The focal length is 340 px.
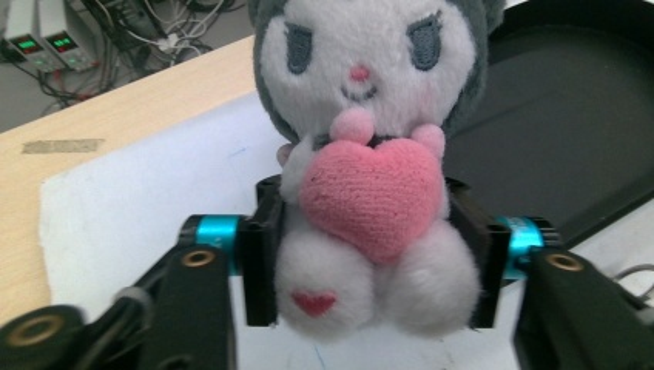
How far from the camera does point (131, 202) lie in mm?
225

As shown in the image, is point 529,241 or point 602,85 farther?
point 602,85

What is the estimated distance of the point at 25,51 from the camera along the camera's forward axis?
1113 mm

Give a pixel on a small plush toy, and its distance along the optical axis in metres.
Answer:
(363, 154), 0.055 metres

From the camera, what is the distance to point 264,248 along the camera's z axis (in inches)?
2.86

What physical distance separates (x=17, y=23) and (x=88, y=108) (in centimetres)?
124.9

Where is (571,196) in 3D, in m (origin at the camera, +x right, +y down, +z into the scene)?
(0.154, 0.008, 0.207)

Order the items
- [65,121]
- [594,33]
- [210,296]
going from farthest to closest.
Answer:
1. [65,121]
2. [594,33]
3. [210,296]

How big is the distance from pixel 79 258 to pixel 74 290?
0.067ft

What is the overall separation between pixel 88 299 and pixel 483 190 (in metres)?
0.251

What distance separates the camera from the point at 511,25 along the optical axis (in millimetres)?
256

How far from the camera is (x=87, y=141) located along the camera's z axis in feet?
0.895

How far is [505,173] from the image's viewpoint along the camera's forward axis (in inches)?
8.53

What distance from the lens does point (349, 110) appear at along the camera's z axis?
61 mm

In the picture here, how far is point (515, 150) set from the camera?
22.4cm

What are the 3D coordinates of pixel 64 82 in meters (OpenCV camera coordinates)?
(-0.919, -0.356, 1.163)

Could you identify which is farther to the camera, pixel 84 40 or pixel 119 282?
pixel 84 40
